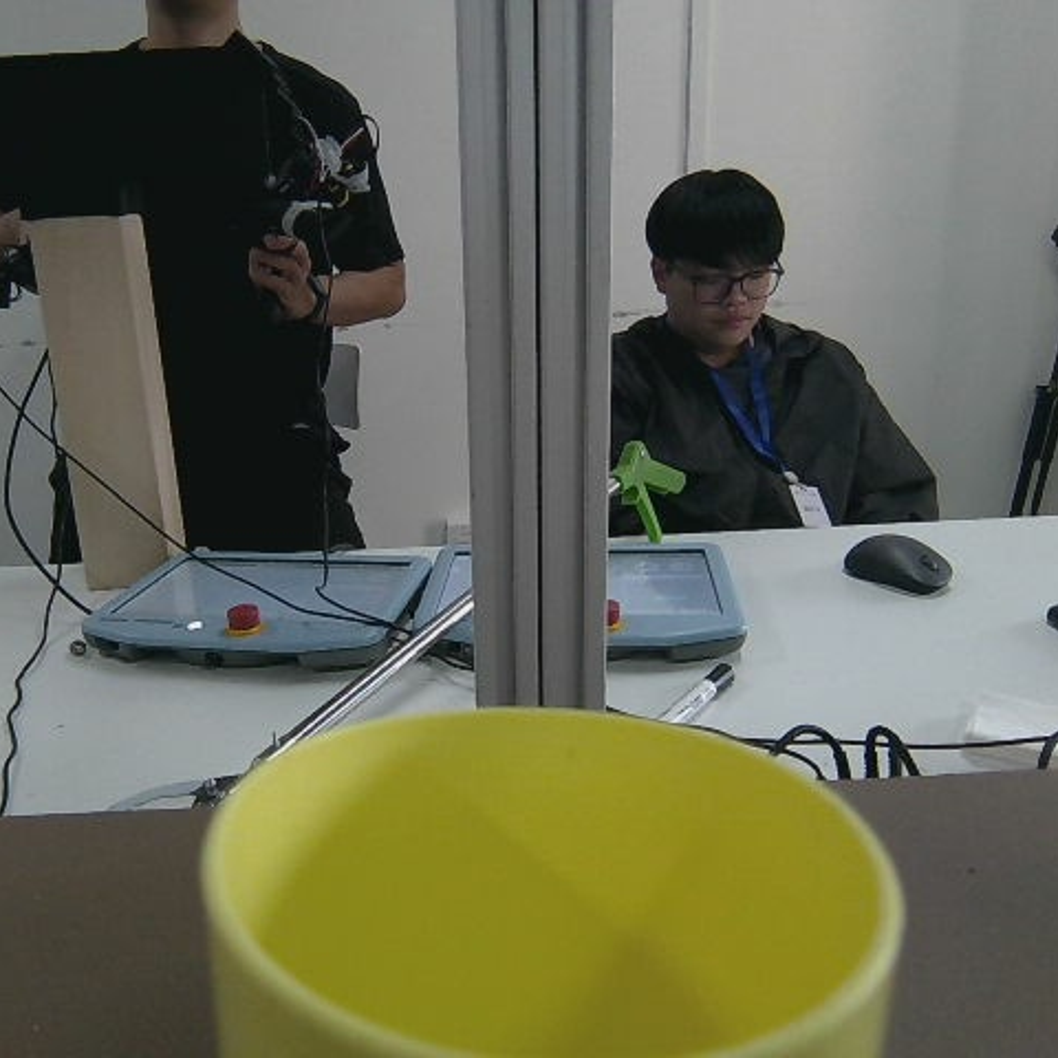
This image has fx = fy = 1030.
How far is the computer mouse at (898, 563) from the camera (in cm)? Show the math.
Physical size ≈ 5.7 cm
Opposite edges: (892, 588), (905, 536)
Size in pixels = √((905 − 892)² + (588 − 536)²) = 54 px
Depth = focal length × physical size ÷ size in pixels = 1030 × 5.7 ÷ 54 = 108.7 cm
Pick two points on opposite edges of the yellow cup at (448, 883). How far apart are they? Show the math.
Physical size ≈ 6.5 cm
Opposite edges: (203, 883), (895, 883)
Size in pixels = 895 − 203 = 692 px
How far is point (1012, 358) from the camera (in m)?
2.495
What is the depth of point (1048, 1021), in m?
0.376
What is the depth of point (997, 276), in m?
2.429
